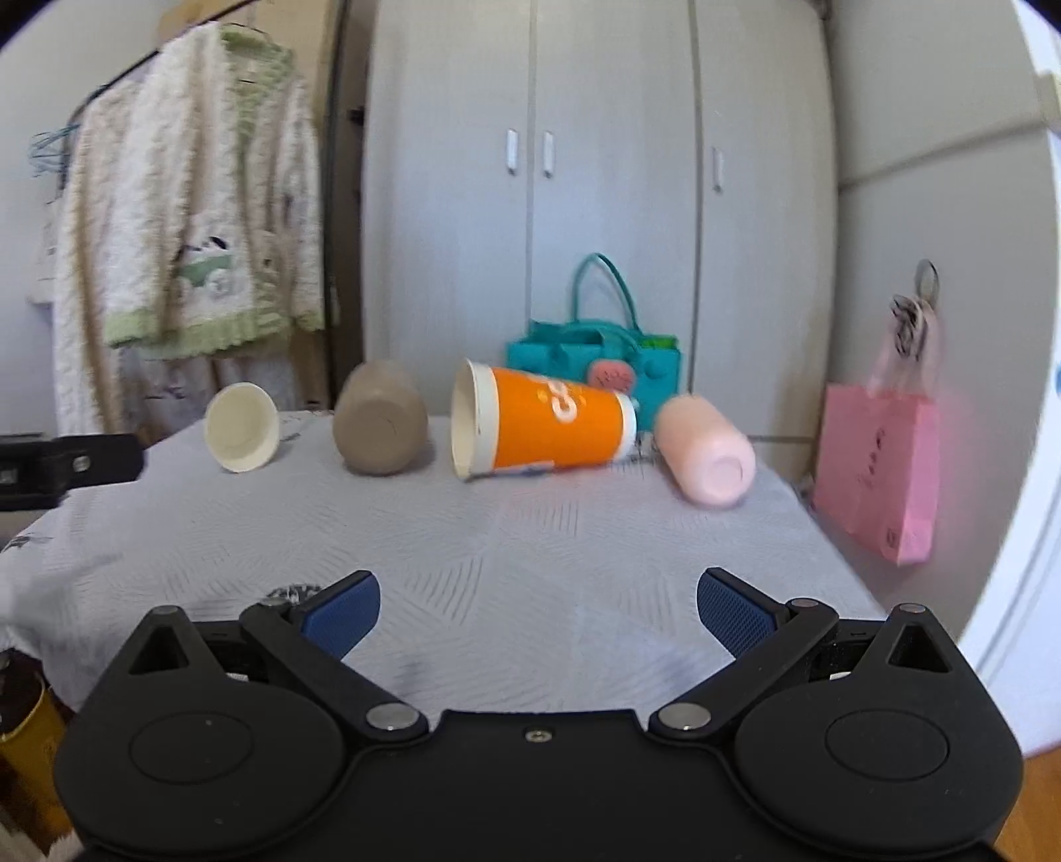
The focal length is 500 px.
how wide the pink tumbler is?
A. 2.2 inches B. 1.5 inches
A. 2.2 inches

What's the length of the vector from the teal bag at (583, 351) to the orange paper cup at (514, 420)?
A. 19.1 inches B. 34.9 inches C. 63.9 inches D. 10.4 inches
A. 19.1 inches

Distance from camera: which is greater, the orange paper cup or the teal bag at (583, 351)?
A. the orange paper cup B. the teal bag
B. the teal bag

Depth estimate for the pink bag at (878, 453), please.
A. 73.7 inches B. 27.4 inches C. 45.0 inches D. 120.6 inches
B. 27.4 inches

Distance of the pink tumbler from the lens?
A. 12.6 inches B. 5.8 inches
A. 12.6 inches

